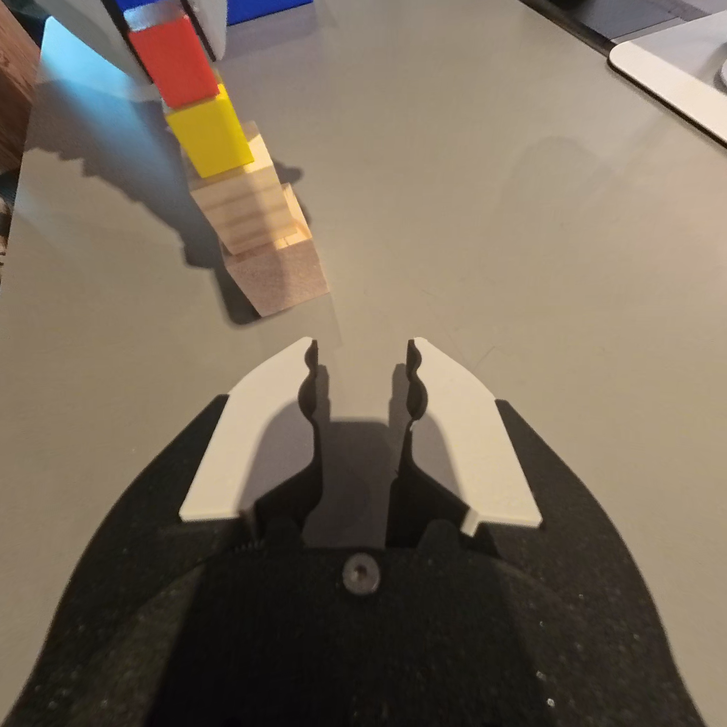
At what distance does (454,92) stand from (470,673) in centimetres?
40.2

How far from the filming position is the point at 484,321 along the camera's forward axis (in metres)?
0.193

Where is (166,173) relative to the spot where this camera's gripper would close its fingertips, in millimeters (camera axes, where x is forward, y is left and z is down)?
(145, 186, -170)

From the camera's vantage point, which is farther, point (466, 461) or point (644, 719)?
point (466, 461)

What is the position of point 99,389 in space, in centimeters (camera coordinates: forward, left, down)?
(20.1, 17.4, 1.7)

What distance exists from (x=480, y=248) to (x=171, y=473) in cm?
22.2

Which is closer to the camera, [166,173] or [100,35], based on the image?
[100,35]

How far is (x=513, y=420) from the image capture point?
3.36 inches

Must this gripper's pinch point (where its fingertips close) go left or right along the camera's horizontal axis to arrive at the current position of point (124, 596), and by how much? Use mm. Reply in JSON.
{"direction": "left", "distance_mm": 38}

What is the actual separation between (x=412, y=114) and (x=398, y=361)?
0.256 m

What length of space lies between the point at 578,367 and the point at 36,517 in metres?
0.319

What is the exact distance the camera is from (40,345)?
22.1 cm

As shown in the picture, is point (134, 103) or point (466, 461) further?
point (134, 103)

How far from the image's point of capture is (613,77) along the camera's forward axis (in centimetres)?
27.9

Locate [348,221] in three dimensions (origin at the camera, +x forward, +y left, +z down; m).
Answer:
(0.240, 0.012, -0.112)

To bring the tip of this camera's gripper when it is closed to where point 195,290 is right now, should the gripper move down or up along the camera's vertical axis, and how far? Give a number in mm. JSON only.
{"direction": "up", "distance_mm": 45}

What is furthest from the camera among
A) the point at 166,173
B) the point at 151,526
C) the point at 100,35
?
the point at 166,173

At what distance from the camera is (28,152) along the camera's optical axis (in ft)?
1.073

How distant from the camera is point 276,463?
7.1cm

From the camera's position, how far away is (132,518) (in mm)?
60

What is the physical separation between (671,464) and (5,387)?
40.2 cm

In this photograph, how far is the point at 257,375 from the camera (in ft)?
0.329

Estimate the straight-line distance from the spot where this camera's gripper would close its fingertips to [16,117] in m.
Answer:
0.895

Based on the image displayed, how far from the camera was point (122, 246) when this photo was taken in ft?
0.834

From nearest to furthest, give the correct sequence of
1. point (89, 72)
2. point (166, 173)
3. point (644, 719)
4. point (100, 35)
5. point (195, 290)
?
point (644, 719) < point (100, 35) < point (195, 290) < point (166, 173) < point (89, 72)

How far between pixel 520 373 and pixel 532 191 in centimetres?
15.3

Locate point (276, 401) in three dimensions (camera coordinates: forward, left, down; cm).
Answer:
(9.0, 2.6, 1.1)
